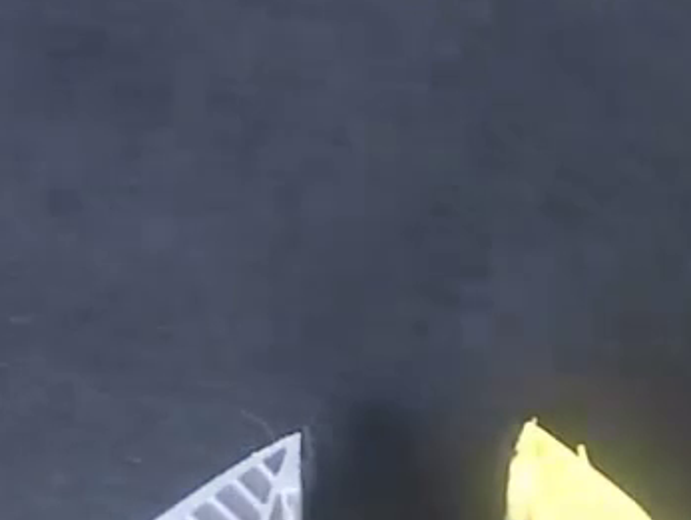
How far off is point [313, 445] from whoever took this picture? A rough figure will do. Somewhere near 14 cm.
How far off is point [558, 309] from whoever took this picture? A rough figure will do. Somewhere near 14 cm.
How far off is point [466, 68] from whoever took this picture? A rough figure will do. Somewhere near 14 cm.
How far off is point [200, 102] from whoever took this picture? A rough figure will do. Somewhere near 14 cm.
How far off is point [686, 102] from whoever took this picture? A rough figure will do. Somewhere near 13 cm.
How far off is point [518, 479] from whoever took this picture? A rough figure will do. Somewhere near 12 cm.
